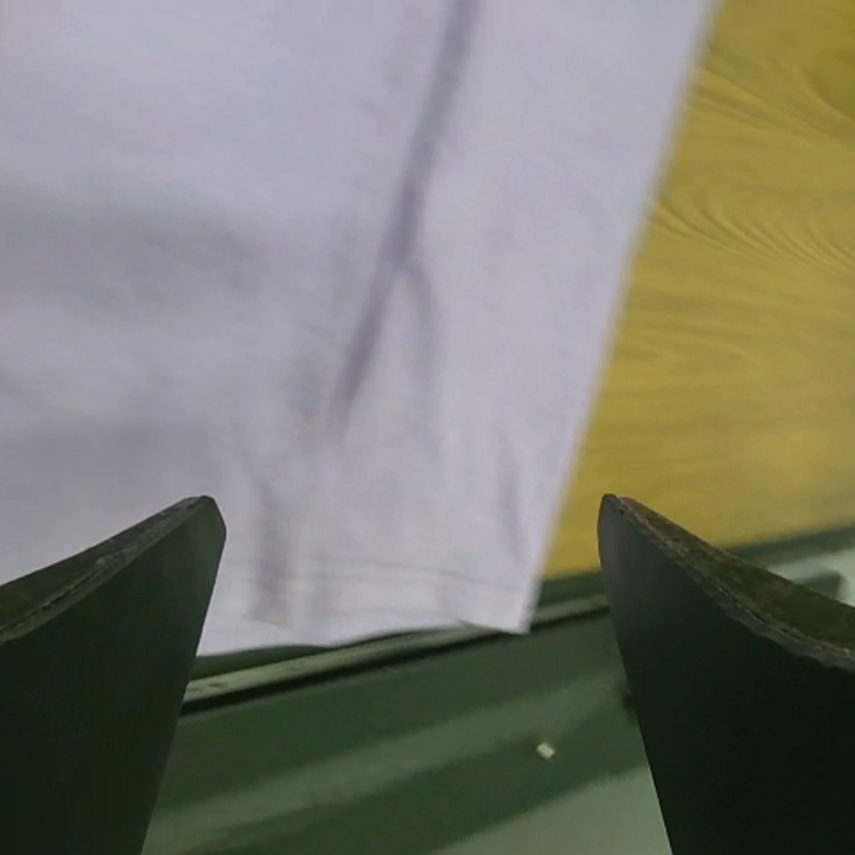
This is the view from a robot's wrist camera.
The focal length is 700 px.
Relative to the jaws, the side-to-side position of the hem at x=387, y=608 is 1.5 cm to the left.
The forward offset of the hem at x=387, y=608 from the gripper's fingertips along the tool axis is 5.0 cm.
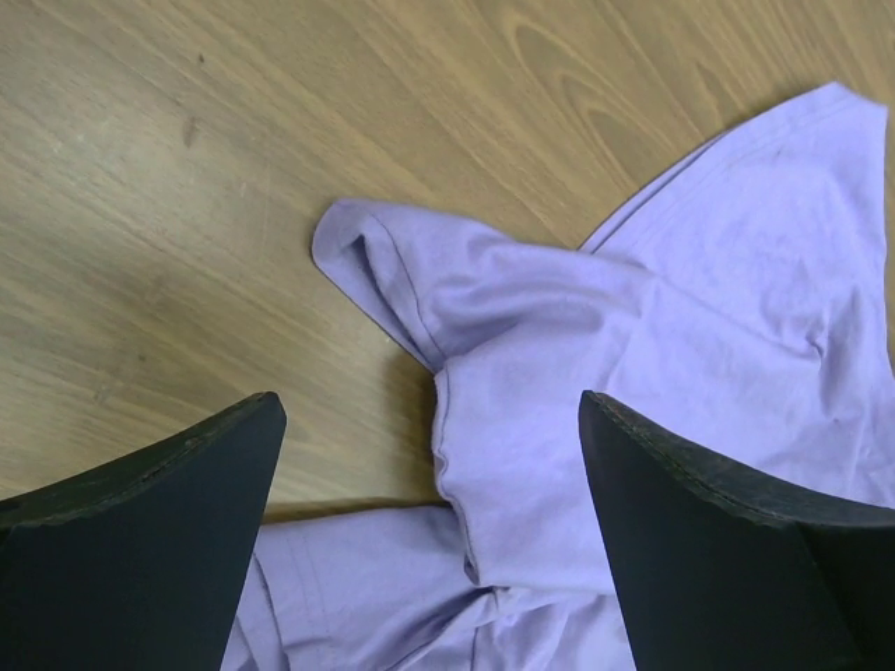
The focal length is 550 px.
Relative to the jaws, the side-to-side position of the bunched sleeve at x=407, y=273 is 1.2 cm to the left.
The forward offset of the bunched sleeve at x=407, y=273 from the gripper's fingertips along the tool axis is 8.6 cm.
